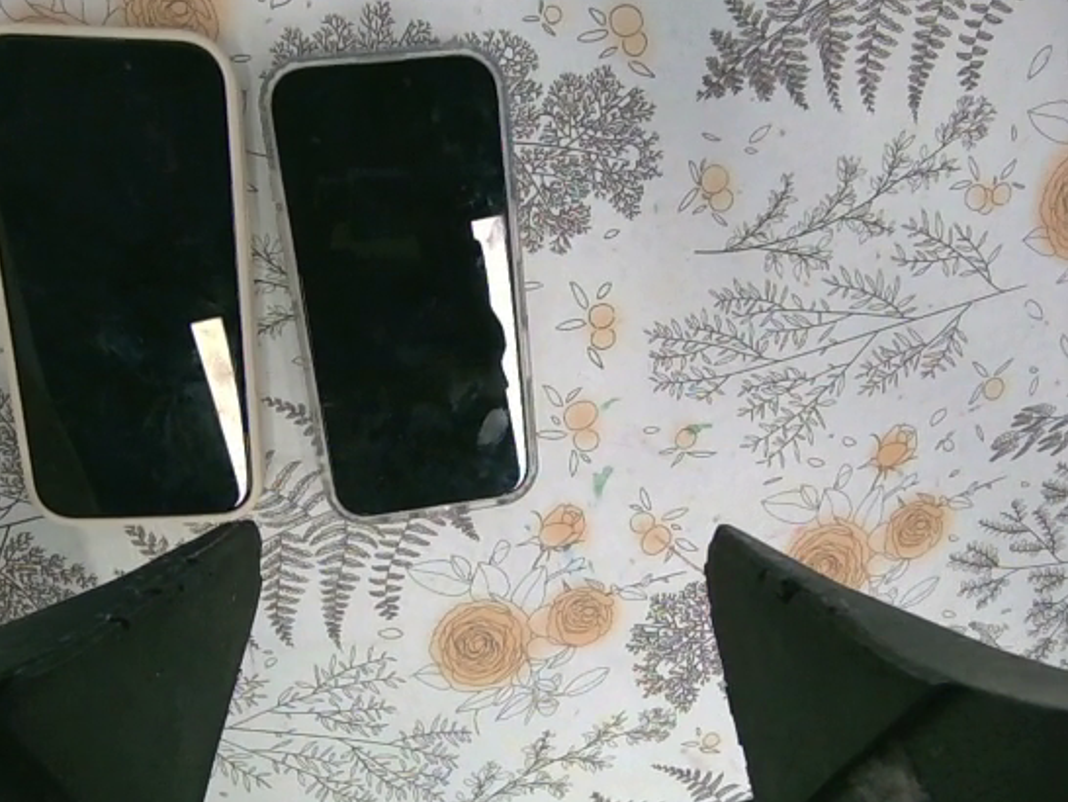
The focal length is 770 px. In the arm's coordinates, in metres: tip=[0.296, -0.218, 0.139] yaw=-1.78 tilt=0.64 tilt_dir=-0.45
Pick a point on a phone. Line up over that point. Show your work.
Phone: at (108, 137)
Spot straight below the gripper: (422, 412)
Offset right in the picture ≈ -0.092 m
Offset up in the picture ≈ 0.085 m
Picture right, in the arm's axes = (cos(yaw), sin(yaw)) = (cos(-1.78), sin(-1.78)) = (-0.208, -0.978)
Picture up, in the arm's axes = (-sin(yaw), cos(yaw)) = (0.978, -0.208)
Move = offset right × picture right + offset up × picture up = -0.092 × (-0.208, -0.978) + 0.085 × (0.978, -0.208) = (0.102, 0.072) m
Goal = tip + move = (0.296, -0.218) + (0.102, 0.072) = (0.398, -0.146) m
Length of the move = √(0.102² + 0.072²) = 0.125 m
Lined up to begin with (within 0.02 m)? 0.125 ≥ 0.02, so no
